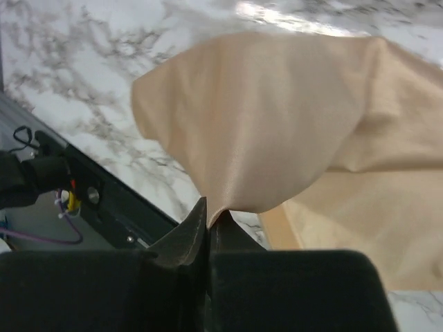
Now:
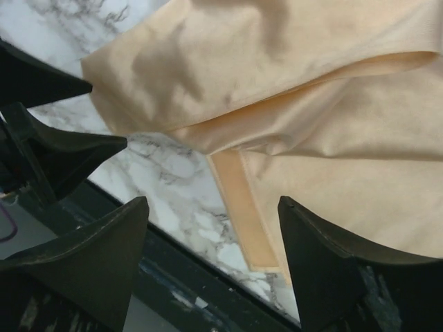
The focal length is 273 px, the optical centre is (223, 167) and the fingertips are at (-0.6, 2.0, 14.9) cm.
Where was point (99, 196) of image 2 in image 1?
[147, 209]
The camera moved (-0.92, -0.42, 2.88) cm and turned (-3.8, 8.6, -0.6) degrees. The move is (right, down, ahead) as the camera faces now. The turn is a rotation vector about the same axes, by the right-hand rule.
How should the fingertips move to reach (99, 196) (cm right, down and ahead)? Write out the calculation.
Match in image 1: (147, 209)
Lens distortion: small
Without the rotation = (147, 209) rotated by (3.8, -8.6, 0.6) degrees = (101, 191)
Disparity in y = 191 − 196 = -5 px, too small to triangulate
Depth by eye ≈ 36.4 cm
Right of the camera ≈ -16.7 cm
Down from the camera ≈ 3.9 cm
Offset = (right, down, depth) − fingertips = (-16.7, 3.9, 36.4) − (-0.6, 2.0, 14.9) = (-16.1, 1.9, 21.5) cm
Between the fingers? no
